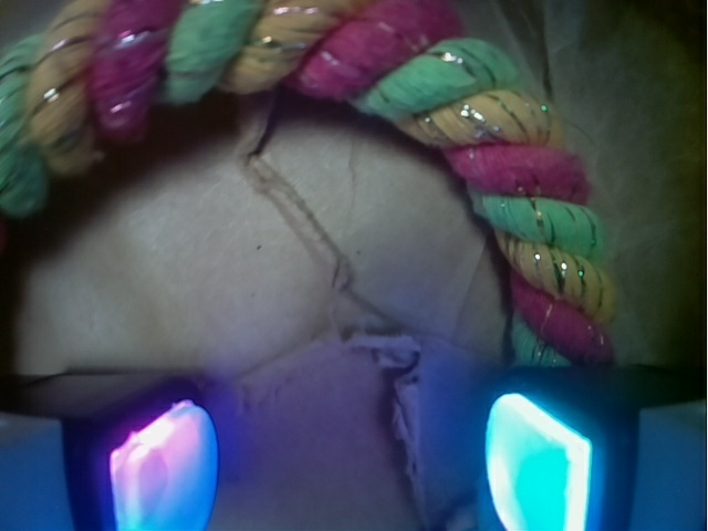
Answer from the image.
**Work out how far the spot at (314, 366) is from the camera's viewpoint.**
66mm

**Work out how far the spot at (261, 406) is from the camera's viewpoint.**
66mm

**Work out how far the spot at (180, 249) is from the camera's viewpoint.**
65mm

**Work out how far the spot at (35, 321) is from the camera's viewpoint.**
62mm

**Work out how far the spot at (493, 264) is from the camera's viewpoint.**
70mm

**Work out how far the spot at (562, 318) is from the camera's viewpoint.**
62mm

